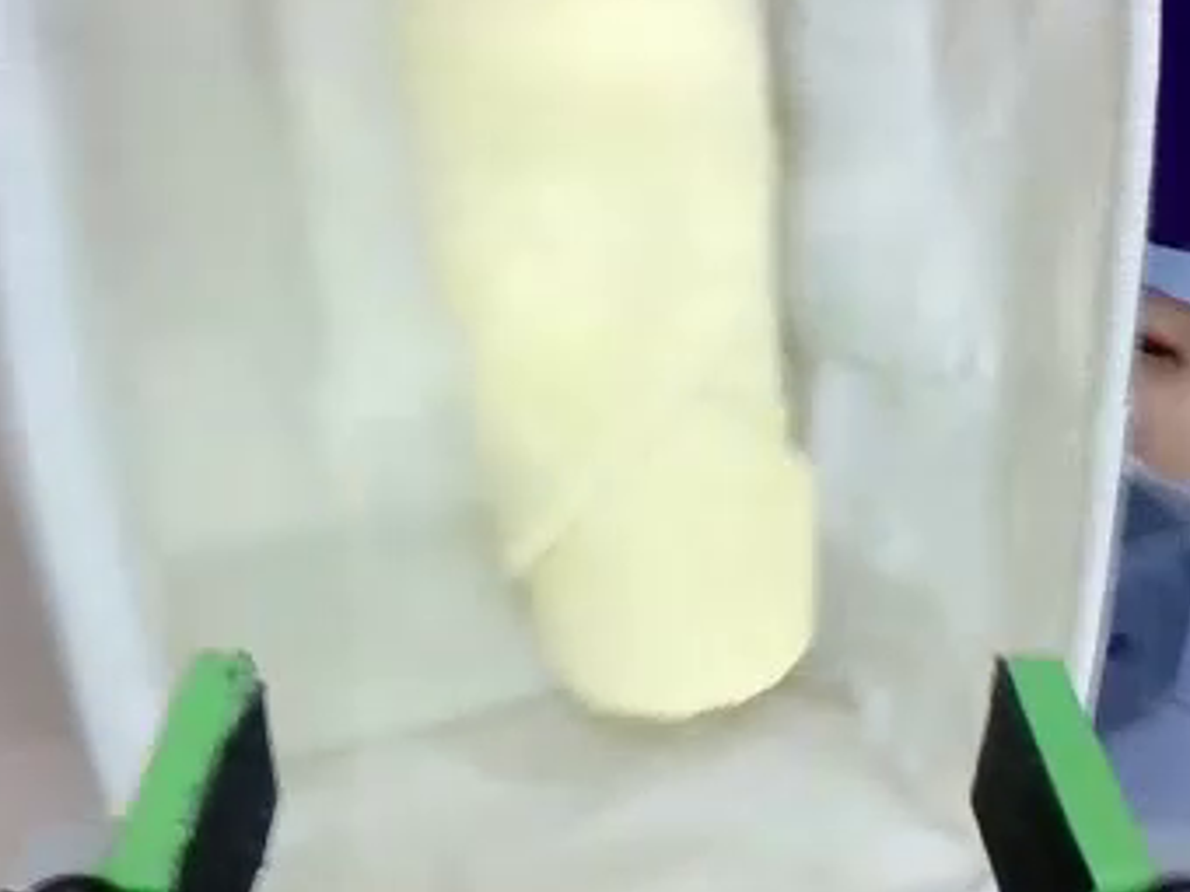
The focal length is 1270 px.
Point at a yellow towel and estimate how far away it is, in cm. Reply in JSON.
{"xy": [614, 253], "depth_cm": 26.8}
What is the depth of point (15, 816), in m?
0.308
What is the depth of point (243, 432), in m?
0.309
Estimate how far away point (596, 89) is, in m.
0.250
